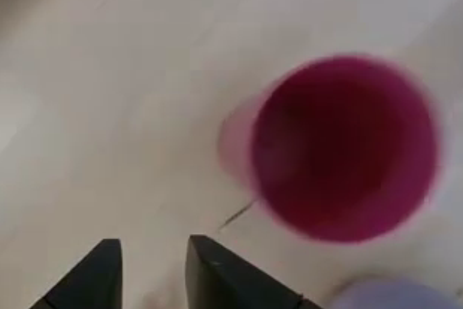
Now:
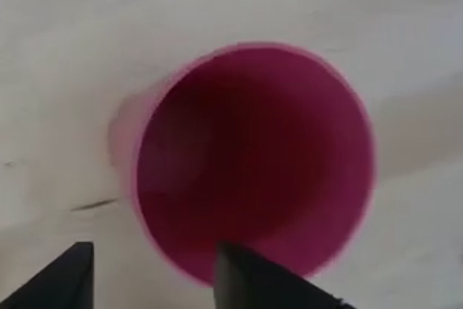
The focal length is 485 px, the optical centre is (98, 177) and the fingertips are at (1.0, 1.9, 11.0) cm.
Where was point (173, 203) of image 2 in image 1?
[296, 187]
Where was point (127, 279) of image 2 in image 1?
[288, 262]
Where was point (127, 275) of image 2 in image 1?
[286, 258]
